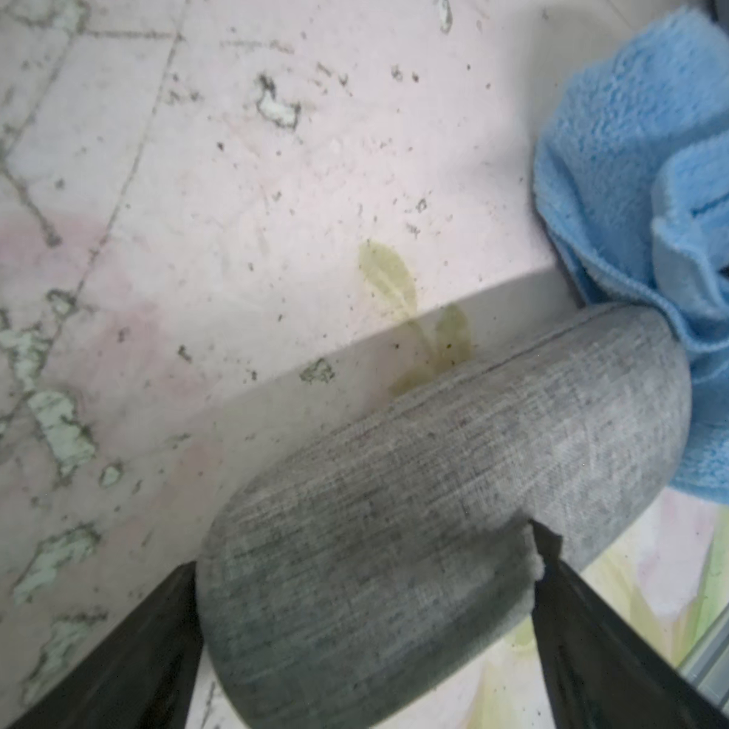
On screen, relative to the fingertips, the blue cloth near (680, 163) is higher.
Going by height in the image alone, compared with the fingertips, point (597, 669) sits lower.
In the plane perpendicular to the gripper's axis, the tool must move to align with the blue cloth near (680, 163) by 8.2cm right and 8.2cm up.
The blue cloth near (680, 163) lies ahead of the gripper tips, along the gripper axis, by 5.7cm.
